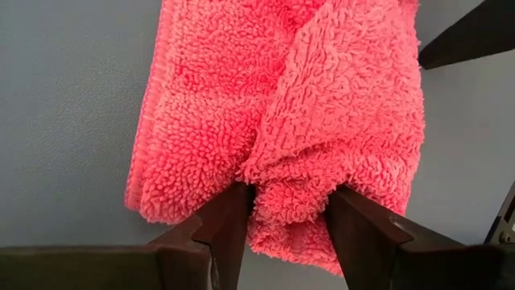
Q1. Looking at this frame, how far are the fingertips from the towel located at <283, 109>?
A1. Roughly 1.5 in

